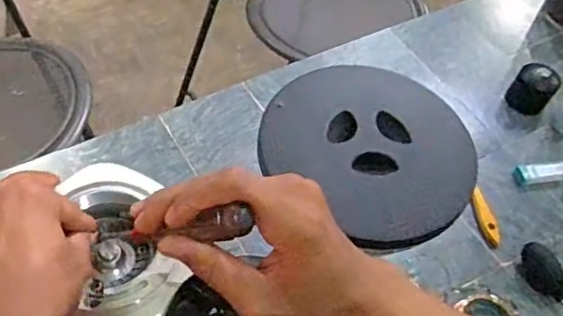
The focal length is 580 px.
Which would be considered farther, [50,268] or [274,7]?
[274,7]

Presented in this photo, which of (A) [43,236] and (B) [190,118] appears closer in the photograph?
(A) [43,236]

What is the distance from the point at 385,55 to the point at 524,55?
0.26 m

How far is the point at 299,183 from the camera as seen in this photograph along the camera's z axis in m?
0.32

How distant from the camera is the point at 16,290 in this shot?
303mm

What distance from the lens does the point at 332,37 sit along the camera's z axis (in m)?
1.86

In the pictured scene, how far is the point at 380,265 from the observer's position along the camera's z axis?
378 millimetres

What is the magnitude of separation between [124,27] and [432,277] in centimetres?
199.0

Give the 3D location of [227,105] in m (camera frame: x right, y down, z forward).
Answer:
(-0.089, -0.084, 0.925)

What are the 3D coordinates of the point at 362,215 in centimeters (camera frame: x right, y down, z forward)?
(7.5, 5.3, 55.1)

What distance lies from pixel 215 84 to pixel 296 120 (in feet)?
6.42

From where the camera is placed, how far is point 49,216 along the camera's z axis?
337 millimetres

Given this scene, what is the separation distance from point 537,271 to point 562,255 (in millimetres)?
52

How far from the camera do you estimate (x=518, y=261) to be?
0.82m

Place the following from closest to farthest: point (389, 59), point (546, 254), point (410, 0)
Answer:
point (546, 254) → point (389, 59) → point (410, 0)

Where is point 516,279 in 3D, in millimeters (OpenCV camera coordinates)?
(312, 164, 806)

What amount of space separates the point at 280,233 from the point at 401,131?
304 millimetres

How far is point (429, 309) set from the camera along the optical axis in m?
0.39

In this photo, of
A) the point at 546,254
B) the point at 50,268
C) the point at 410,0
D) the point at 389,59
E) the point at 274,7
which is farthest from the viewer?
the point at 274,7

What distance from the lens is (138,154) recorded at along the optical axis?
2.807 ft

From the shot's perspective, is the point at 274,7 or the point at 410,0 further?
the point at 274,7

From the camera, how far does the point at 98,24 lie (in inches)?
94.15

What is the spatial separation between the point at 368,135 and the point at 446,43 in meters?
0.56
